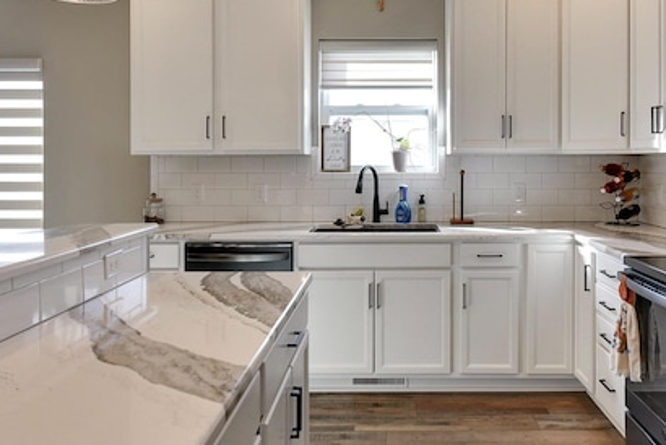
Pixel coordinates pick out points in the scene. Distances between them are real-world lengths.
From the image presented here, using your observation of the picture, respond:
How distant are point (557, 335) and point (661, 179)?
1.17 metres

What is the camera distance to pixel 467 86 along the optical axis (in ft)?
10.8

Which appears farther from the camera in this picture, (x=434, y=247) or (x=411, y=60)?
(x=411, y=60)

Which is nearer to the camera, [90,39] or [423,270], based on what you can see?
[423,270]

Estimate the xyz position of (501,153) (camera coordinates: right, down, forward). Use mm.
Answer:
(1031, -422, 3416)

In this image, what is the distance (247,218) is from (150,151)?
0.73 meters

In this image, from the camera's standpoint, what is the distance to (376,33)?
12.0 ft

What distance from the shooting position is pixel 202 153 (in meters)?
3.50

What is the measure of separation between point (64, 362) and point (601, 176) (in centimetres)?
336

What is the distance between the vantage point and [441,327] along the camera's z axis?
10.4 ft

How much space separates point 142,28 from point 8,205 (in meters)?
1.52

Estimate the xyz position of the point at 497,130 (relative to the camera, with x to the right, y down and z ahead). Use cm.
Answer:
(98, -54, 330)

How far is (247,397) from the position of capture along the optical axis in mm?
1249

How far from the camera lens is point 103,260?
1816mm

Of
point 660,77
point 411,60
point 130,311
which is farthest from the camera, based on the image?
point 411,60

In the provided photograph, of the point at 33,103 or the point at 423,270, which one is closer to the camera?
the point at 423,270

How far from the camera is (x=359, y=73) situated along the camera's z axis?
3.77 m

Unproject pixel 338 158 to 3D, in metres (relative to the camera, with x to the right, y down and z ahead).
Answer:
(0.04, -0.42, 3.72)

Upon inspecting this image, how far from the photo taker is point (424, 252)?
3.14 metres

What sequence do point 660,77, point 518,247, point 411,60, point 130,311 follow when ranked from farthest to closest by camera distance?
point 411,60 > point 518,247 > point 660,77 > point 130,311

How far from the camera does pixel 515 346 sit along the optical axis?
3.15 m

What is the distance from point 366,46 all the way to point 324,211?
112 centimetres

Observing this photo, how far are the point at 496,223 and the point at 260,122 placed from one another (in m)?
1.59
